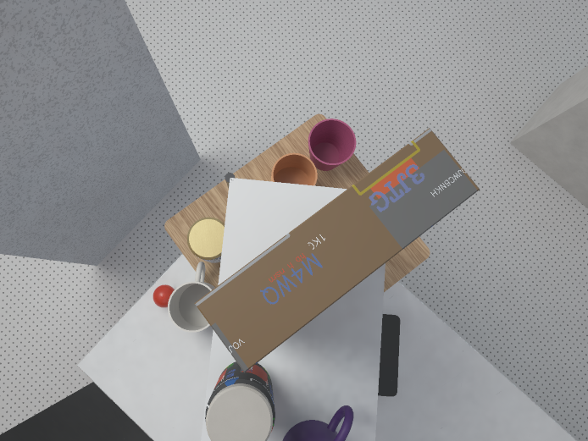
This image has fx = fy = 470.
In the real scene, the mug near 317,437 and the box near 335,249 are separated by 30.8 centimetres, point to point.
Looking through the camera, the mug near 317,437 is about 50.7 centimetres away.
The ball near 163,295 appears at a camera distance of 84.5 centimetres.
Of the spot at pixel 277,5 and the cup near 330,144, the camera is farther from the spot at pixel 277,5.
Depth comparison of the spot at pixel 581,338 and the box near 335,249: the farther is the spot at pixel 581,338.
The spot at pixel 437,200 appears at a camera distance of 29.6 centimetres.
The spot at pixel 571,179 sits 177.2 centimetres from the camera.
